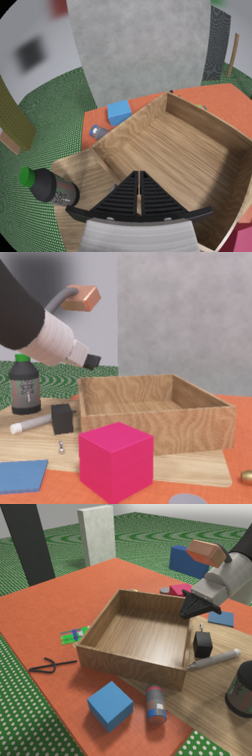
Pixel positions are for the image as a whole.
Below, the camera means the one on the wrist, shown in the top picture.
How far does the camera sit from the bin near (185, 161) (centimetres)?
19.4
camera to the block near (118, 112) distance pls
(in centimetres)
28.0
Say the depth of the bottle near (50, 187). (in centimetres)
12.4
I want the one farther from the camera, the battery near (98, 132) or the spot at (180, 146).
battery near (98, 132)
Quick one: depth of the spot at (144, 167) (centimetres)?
20.6
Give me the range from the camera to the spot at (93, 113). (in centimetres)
35.7
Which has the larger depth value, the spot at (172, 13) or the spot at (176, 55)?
spot at (176, 55)
